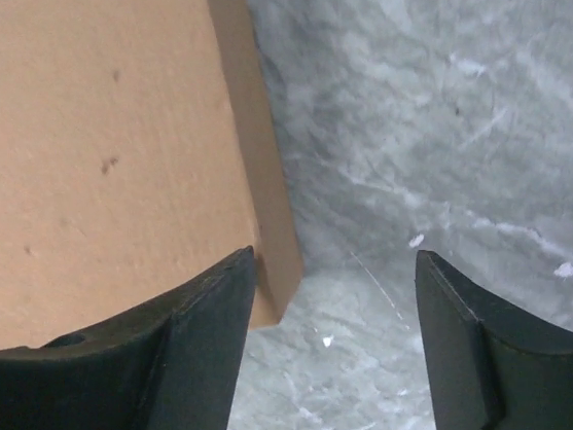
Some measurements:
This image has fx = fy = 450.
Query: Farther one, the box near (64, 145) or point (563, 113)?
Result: Point (563, 113) is further away.
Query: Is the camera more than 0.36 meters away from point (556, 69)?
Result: no
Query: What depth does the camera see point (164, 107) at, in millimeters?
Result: The camera is 152 millimeters from point (164, 107).
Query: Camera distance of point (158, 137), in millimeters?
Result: 153 millimeters from the camera.
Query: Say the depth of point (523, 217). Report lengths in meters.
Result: That's 0.200 meters.
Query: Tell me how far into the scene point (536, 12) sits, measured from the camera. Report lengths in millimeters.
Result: 184 millimeters.
